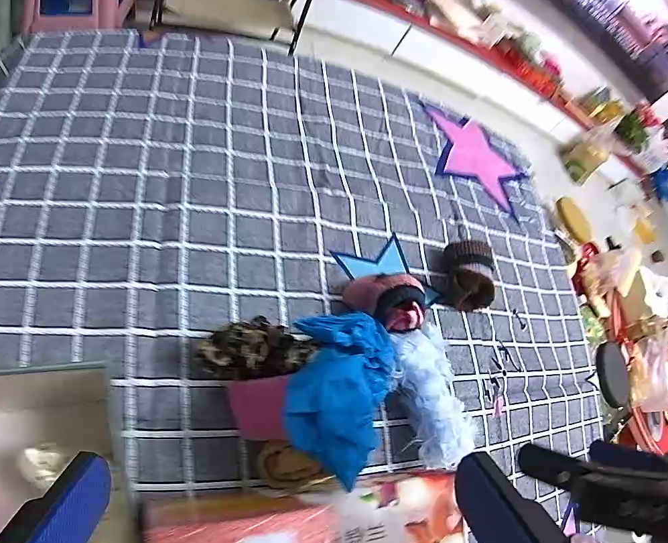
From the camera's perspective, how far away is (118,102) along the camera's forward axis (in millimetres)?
370

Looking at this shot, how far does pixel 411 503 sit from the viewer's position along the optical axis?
0.253m

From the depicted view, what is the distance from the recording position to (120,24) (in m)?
1.103

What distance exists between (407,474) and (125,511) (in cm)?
20.2

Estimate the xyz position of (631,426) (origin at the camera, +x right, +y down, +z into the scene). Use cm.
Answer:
(79.0, 35.1, 80.5)

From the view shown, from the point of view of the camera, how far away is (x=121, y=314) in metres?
0.284

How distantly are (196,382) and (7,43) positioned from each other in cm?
149.8

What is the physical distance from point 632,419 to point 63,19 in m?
2.002

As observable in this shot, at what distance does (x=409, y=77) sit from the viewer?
175.1cm

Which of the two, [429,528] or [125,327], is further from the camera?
[125,327]

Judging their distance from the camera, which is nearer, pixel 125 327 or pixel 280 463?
pixel 280 463

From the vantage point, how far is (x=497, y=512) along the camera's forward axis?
0.080 metres

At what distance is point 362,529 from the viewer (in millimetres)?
229

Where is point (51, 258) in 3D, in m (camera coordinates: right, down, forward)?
(-0.225, -0.019, 0.276)

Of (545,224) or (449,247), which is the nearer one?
(449,247)

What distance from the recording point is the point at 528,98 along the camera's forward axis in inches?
75.49

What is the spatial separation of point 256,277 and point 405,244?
17.9 cm

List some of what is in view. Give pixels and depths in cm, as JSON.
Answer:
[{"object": "bright blue cloth", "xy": [336, 398], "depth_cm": 23.2}, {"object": "cream polka-dot scrunchie", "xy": [41, 462], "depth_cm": 17.4}, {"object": "tan scrunchie", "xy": [289, 465], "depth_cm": 24.7}, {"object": "pink star", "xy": [477, 157], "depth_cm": 60.5}, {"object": "checked mat", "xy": [159, 230], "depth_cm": 32.9}, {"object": "leopard-print scrunchie", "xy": [256, 348], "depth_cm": 26.8}]
